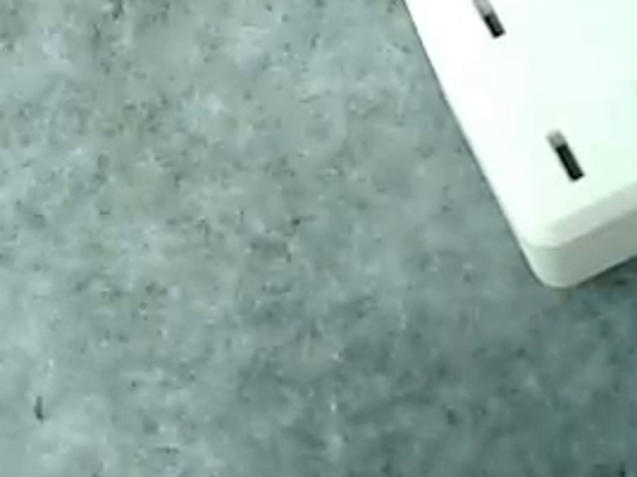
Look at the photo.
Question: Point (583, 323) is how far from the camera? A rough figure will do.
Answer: 143 mm

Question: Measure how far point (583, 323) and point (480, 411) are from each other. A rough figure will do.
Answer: 18 mm

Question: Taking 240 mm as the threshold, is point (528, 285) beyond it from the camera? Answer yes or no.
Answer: no

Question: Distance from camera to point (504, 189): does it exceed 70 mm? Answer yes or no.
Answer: yes

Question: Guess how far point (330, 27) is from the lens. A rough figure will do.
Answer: 167 mm

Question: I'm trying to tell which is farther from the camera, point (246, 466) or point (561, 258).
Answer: point (246, 466)

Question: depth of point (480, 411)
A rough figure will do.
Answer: 144 mm

